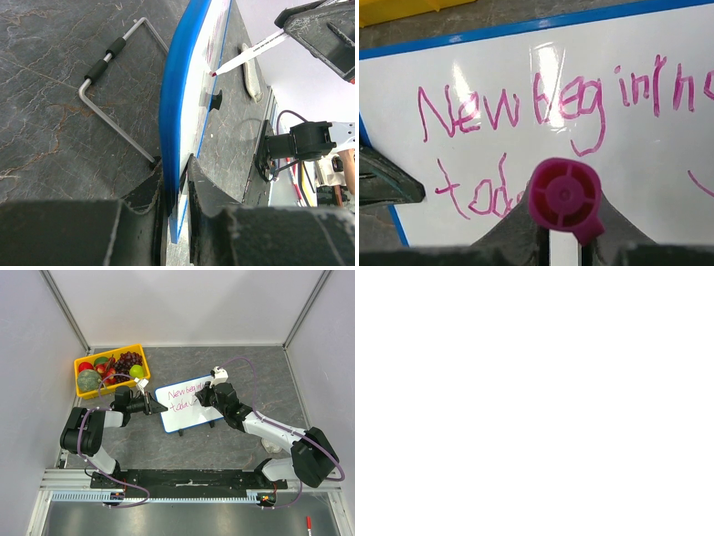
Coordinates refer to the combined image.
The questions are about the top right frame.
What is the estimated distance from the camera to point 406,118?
0.805ft

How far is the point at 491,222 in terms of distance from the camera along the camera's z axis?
0.248 meters

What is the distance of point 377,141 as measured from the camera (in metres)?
0.265

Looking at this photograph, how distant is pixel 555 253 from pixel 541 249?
0.165 meters

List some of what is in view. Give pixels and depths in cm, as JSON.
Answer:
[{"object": "pink marker", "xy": [565, 196], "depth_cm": 7.9}]

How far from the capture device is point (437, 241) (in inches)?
11.01

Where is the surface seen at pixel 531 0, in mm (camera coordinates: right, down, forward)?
(-5, -142, 386)

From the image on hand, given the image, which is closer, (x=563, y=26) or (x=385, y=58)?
(x=563, y=26)

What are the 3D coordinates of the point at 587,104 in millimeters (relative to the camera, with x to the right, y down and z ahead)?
(27, -15, 188)

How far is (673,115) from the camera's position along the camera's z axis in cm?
17.1

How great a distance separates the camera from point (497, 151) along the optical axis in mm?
224

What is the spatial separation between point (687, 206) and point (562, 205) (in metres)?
0.132

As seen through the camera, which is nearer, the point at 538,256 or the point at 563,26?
the point at 538,256

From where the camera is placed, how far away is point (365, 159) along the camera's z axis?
0.847 feet

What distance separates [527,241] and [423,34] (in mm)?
414

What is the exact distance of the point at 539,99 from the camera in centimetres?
19.9

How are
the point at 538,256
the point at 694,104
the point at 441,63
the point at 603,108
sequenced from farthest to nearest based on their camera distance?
the point at 441,63
the point at 603,108
the point at 694,104
the point at 538,256

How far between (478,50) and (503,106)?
34 mm
